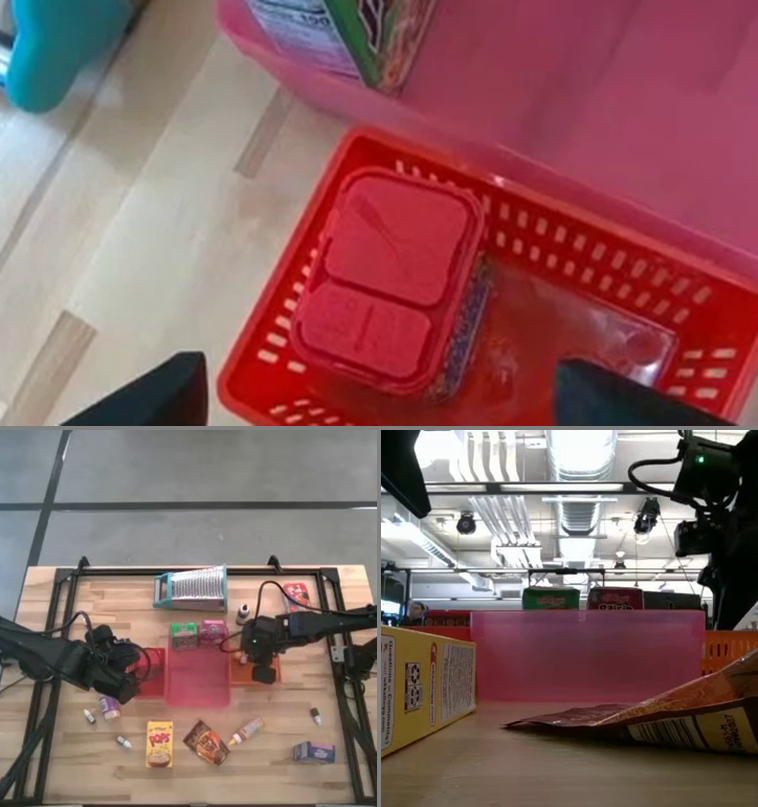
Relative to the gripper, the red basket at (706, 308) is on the right.
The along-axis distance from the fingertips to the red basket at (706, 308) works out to 0.118 m.
